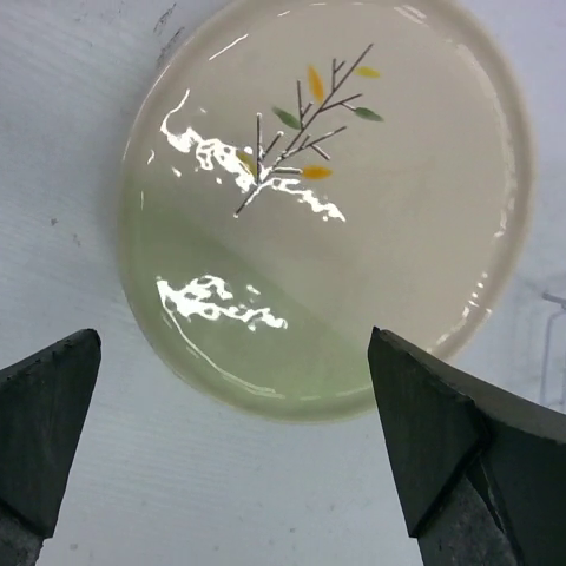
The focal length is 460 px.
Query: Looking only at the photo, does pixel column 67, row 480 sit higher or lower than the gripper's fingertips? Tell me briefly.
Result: Pixel column 67, row 480 is lower in the photo.
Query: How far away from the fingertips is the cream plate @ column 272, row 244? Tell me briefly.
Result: About 3.0 inches straight-line.
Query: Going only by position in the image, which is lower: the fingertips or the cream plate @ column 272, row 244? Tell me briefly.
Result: The fingertips are lower in the image.
